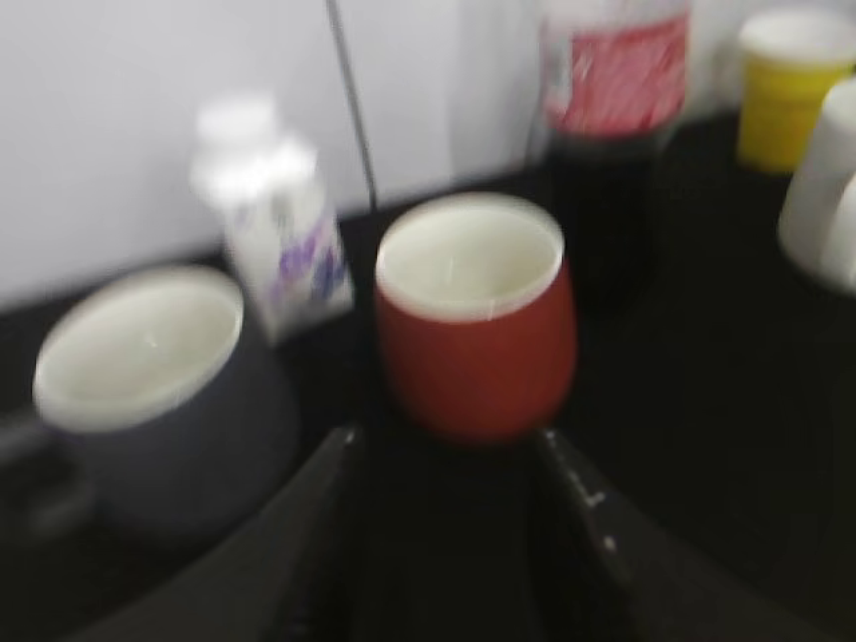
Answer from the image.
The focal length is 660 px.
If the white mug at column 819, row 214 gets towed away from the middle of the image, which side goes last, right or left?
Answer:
left
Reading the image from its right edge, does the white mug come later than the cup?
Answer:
no
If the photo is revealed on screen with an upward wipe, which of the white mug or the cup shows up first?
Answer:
the cup
